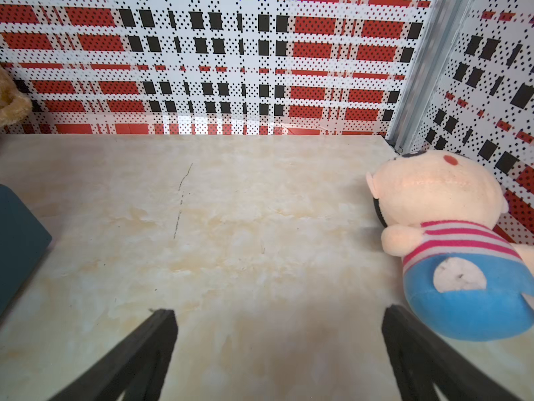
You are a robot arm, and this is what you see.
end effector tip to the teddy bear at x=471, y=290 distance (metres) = 0.145
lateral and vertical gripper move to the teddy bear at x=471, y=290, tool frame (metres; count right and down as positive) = [0.132, 0.033]
